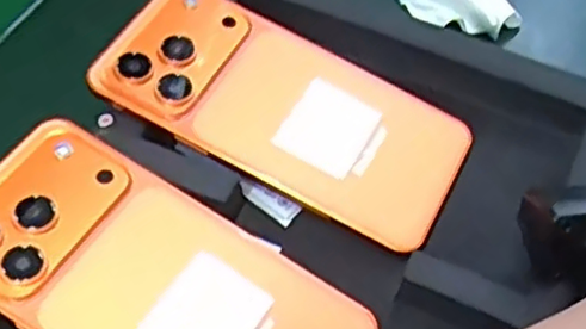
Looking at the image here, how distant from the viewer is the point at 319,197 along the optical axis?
33.0 centimetres

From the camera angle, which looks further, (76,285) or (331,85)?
(331,85)

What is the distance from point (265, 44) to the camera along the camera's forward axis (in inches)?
14.22

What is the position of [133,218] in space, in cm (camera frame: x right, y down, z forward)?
(-6.3, 2.2, 31.5)

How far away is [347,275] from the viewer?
0.330 m

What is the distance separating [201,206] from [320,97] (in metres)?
0.077

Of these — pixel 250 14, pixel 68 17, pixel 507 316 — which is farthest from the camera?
pixel 68 17

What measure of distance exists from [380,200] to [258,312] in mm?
72

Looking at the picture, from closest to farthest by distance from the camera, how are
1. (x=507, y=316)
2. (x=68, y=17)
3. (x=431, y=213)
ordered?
(x=507, y=316) < (x=431, y=213) < (x=68, y=17)

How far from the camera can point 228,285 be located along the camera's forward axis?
0.305m

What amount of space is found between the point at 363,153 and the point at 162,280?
0.335ft

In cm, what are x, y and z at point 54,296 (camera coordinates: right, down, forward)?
(-8.8, 4.9, 29.7)

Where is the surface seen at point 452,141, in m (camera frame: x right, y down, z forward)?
(0.073, -0.011, 0.345)

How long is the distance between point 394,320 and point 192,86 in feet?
0.444

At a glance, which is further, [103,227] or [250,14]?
[250,14]

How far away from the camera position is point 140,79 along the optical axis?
34.4 cm

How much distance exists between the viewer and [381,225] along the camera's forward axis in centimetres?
32.4

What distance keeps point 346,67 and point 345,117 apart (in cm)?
2.8

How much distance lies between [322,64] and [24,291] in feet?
0.525

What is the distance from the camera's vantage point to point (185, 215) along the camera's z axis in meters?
0.317

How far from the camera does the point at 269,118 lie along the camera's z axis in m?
0.345

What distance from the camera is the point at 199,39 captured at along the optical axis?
0.355 m

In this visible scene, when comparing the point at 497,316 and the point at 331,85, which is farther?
the point at 331,85
